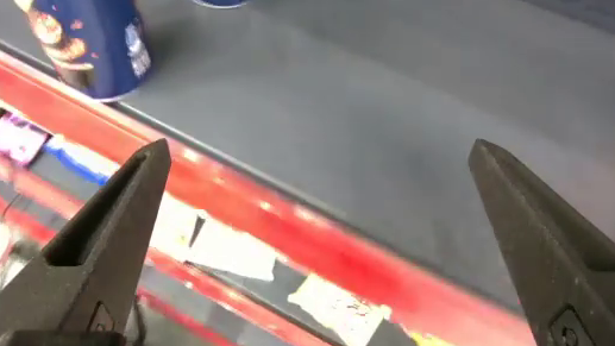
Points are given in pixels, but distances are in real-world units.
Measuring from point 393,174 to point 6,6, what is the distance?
1.106 ft

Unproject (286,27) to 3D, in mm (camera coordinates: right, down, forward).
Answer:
(-19, -120, 318)

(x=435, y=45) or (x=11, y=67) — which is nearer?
(x=11, y=67)

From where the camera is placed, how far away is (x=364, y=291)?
25.4cm

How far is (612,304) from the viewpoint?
0.071m

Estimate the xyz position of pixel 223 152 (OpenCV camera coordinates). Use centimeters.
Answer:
(-5.6, -1.3, 25.1)

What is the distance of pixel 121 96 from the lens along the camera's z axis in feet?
0.862

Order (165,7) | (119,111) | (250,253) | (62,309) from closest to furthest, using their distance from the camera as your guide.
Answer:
(62,309)
(119,111)
(165,7)
(250,253)

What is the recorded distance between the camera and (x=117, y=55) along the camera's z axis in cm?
23.2

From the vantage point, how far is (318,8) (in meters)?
0.336

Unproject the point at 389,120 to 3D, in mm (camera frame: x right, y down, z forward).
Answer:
(58, -38, 283)

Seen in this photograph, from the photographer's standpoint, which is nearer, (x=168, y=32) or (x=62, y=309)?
(x=62, y=309)

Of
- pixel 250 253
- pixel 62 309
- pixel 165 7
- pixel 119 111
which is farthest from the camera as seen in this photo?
pixel 250 253

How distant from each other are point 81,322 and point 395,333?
62.5 cm

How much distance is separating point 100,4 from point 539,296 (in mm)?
231

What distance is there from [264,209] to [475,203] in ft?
0.443

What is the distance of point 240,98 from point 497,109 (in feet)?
0.636

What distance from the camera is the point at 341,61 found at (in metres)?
0.308

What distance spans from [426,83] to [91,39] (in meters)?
0.235

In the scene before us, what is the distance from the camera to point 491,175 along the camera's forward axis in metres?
0.111

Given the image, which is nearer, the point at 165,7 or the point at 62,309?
the point at 62,309

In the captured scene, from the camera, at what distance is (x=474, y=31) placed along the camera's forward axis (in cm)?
34.9

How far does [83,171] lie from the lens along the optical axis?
26.15 inches
